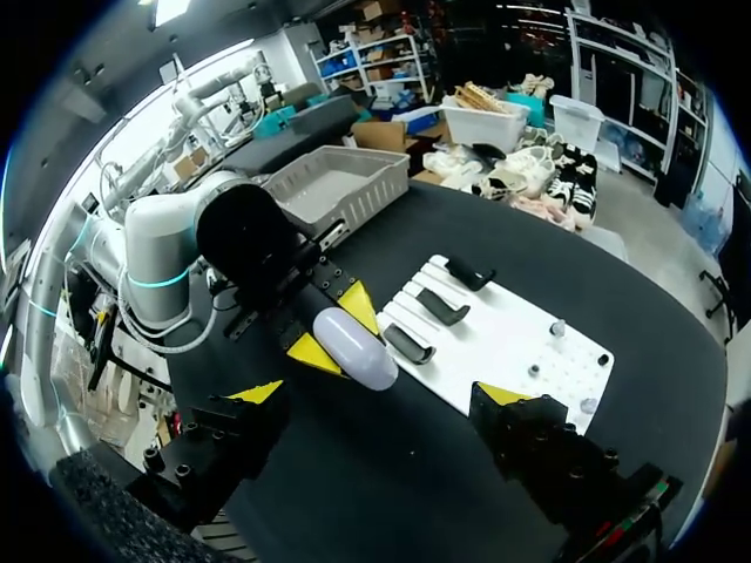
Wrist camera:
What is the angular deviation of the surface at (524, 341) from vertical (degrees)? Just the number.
90
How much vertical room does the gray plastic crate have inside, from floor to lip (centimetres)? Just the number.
7.9
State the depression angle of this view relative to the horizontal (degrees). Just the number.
49
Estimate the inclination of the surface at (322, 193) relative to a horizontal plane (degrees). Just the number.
1
